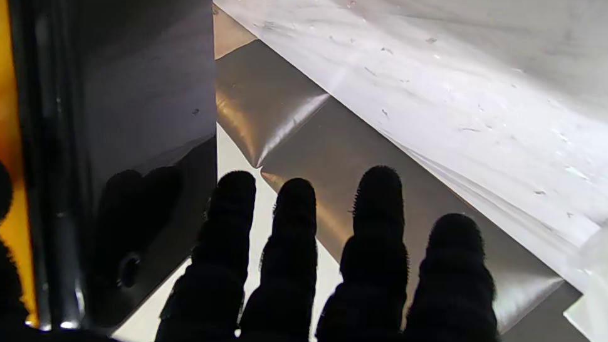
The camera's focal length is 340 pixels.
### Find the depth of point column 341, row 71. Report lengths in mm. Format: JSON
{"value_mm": 417}

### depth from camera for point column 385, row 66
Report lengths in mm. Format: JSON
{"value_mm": 305}

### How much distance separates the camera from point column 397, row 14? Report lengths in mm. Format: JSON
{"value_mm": 218}

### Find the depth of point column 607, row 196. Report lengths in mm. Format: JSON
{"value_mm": 217}

